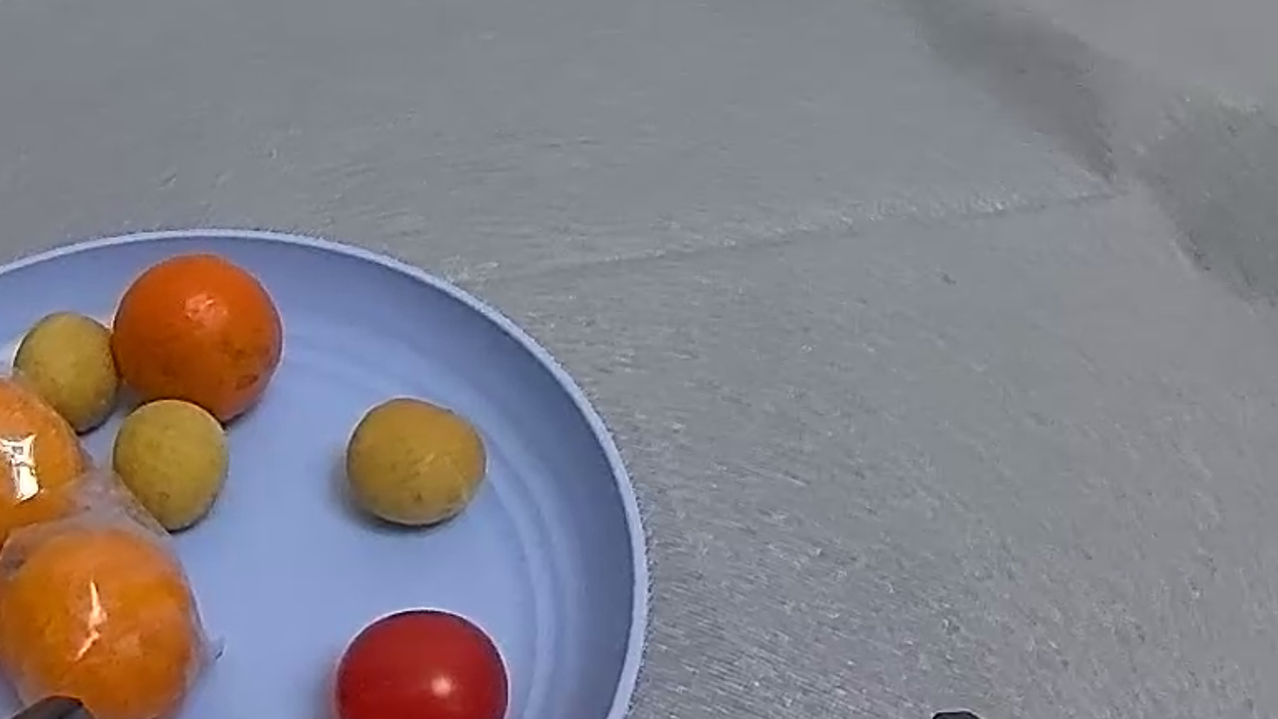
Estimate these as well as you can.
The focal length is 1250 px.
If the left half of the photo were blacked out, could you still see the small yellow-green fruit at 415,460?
No
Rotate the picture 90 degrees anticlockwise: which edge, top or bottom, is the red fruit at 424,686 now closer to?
Bottom
